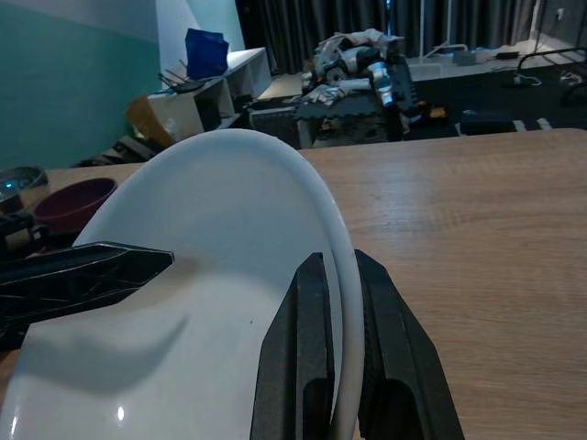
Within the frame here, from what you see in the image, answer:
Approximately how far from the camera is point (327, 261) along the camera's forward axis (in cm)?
10.4

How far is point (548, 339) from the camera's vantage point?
0.24 m

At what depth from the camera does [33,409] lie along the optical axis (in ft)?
0.45

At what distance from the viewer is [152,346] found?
0.15 m

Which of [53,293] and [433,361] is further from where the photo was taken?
[53,293]

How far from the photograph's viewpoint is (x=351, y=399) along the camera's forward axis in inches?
2.84

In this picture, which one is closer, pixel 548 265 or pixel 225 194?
pixel 225 194

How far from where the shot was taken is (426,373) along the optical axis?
0.222ft

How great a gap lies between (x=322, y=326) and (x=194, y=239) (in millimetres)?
98

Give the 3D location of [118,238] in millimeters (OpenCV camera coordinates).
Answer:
(-77, 10, 162)

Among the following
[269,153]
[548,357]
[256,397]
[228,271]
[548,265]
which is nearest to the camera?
[256,397]

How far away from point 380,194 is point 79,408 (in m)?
0.35

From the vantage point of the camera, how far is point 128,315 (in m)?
0.15

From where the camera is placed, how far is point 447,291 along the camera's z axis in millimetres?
286

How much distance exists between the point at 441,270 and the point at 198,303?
22.1 cm

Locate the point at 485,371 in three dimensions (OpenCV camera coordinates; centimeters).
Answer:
(11.5, 9.4, 22.5)

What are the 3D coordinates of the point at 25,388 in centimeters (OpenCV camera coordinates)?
(-10.1, 6.4, 13.9)

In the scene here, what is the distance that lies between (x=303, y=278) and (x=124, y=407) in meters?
0.10

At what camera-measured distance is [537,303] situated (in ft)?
0.86

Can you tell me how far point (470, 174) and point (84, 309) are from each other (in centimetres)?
41.0

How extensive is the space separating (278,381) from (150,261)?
107 millimetres

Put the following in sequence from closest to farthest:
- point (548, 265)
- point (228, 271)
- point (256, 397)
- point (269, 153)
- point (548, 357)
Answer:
point (256, 397)
point (269, 153)
point (228, 271)
point (548, 357)
point (548, 265)

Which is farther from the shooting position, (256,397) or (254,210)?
(254,210)
